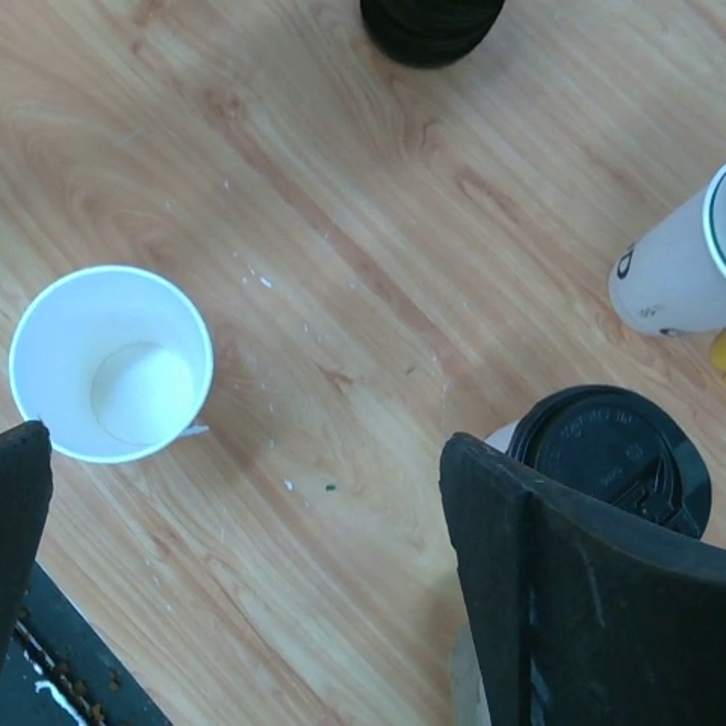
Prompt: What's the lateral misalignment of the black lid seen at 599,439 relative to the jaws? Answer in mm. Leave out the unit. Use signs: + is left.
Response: -150

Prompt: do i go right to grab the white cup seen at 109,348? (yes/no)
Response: No.

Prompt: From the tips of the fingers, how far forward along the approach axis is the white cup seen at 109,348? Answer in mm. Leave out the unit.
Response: 169

